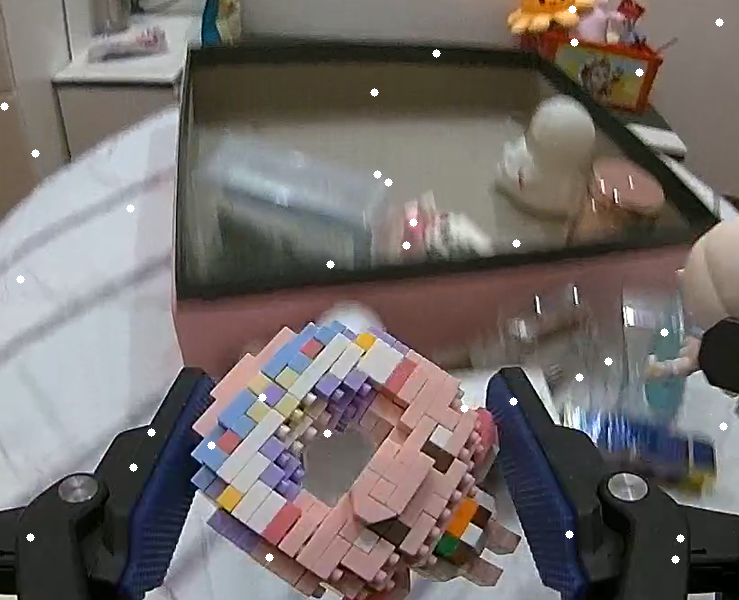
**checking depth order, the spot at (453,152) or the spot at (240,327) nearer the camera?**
spot at (240,327)

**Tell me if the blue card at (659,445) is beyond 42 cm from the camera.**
No

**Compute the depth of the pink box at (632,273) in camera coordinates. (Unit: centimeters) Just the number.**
25.8

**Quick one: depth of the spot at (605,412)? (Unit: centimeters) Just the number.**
22.6

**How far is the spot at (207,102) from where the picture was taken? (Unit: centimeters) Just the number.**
36.7

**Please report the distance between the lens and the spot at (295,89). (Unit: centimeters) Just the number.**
38.2

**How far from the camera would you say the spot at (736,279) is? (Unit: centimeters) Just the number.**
12.7

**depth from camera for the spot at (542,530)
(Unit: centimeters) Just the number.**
8.6

